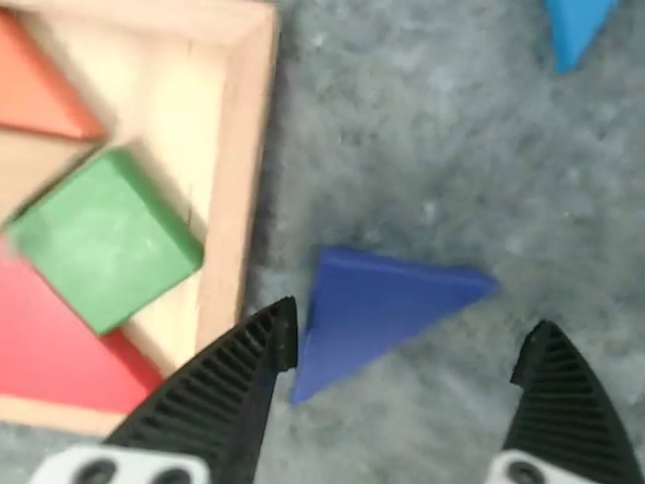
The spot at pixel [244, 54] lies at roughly 10.9 cm from the camera.
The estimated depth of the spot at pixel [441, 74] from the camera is 11.4 cm.
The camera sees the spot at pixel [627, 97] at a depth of 11.4 cm.
